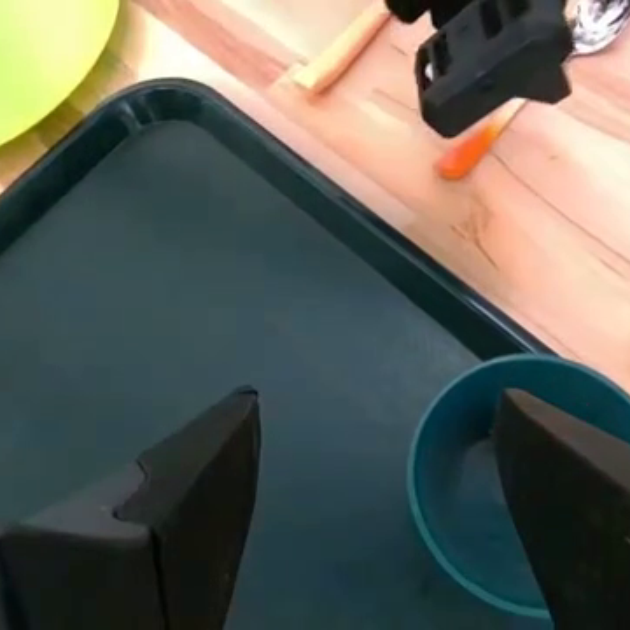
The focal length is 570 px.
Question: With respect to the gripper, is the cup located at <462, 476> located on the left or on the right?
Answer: Looks like right.

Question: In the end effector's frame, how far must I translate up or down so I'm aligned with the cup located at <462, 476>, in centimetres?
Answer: For the arm to point straight at the cup located at <462, 476>, its up/down shift in the tool frame is 11.0 centimetres down.

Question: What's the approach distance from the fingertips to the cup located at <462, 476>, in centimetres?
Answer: Roughly 13.3 centimetres.

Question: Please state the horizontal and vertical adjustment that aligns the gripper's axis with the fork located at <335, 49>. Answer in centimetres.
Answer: Move the gripper 0.6 centimetres left and 9.3 centimetres up.

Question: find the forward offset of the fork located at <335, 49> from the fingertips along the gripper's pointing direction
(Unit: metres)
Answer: Close to 0.348 metres.

